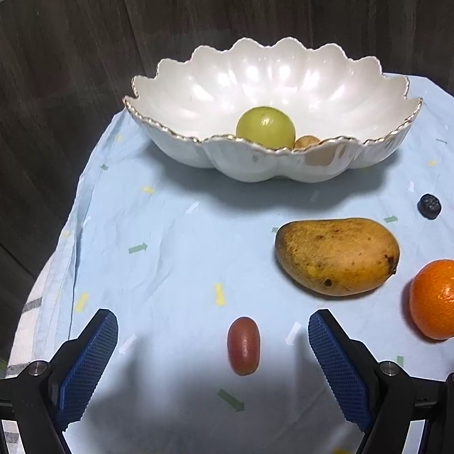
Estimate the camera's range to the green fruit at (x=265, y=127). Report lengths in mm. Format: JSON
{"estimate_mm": 191}
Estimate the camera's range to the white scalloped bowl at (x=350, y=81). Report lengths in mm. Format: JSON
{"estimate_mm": 265}
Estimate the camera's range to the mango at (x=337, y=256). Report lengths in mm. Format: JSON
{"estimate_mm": 134}
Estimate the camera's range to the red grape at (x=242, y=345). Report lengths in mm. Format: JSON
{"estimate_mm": 131}
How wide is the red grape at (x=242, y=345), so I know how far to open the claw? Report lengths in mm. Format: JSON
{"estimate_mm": 18}
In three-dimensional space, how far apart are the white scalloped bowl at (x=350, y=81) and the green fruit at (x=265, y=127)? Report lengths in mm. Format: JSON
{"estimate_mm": 183}
